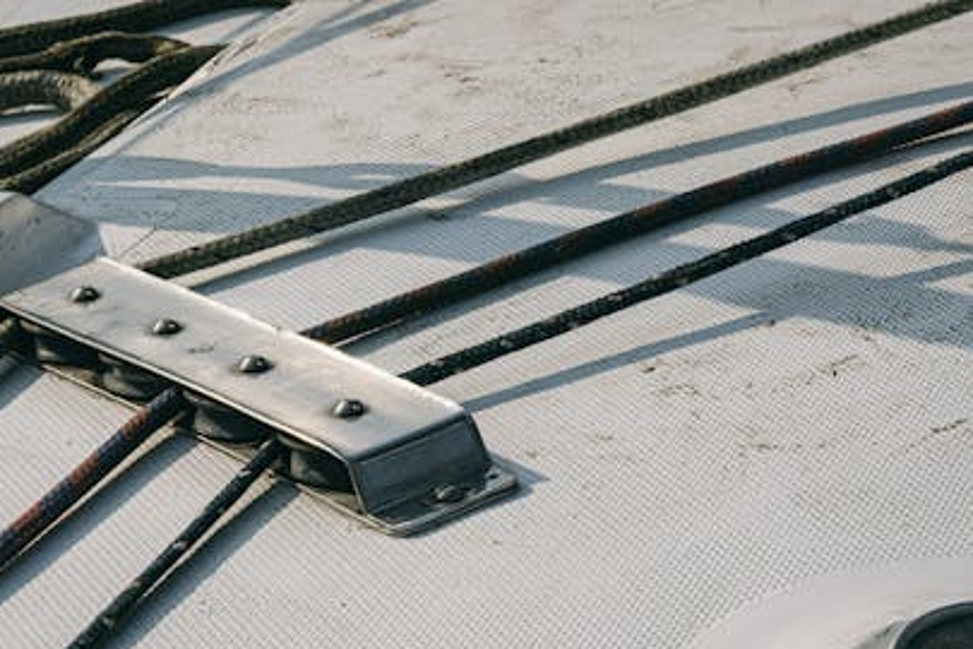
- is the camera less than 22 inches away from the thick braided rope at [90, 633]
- nope
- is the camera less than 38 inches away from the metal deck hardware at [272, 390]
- nope
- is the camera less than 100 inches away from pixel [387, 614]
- yep
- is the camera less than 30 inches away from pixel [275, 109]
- nope
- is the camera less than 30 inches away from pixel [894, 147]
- nope
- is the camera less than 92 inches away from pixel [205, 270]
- yep
